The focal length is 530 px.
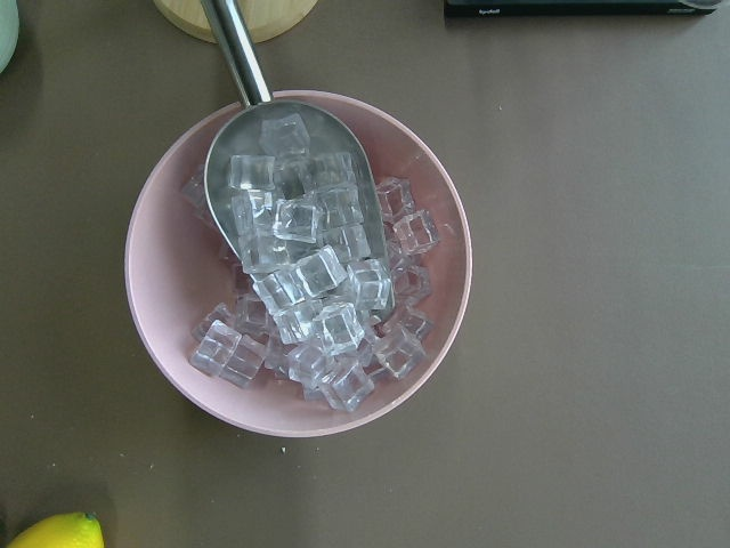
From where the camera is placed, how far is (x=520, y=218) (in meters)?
0.401

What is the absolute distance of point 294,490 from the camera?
1.273 feet

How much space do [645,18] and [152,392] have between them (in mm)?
476

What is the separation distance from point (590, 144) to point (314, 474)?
32.5cm

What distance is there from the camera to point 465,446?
390 millimetres

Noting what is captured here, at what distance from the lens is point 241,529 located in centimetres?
38.6

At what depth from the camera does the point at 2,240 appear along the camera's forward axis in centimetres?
40.2

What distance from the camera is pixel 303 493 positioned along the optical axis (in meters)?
0.388

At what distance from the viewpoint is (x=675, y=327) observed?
39.5cm

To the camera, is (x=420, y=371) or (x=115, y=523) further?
(x=115, y=523)

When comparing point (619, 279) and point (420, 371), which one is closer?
point (420, 371)

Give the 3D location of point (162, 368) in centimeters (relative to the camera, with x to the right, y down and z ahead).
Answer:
(-11.5, 5.4, 29.8)

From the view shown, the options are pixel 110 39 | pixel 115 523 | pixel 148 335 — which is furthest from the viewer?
pixel 110 39

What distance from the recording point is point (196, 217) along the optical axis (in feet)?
1.165

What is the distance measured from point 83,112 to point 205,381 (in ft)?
0.799

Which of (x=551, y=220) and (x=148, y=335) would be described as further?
(x=551, y=220)

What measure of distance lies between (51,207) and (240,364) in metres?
0.208

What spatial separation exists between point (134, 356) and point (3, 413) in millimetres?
106

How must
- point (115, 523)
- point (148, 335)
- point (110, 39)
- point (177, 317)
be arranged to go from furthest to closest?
1. point (110, 39)
2. point (115, 523)
3. point (177, 317)
4. point (148, 335)

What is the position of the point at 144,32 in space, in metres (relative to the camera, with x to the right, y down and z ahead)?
(-0.174, -0.188, 0.414)

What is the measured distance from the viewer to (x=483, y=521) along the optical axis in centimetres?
38.6

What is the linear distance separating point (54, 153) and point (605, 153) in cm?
42.4

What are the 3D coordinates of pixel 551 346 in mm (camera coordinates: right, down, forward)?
(138, 55, 394)
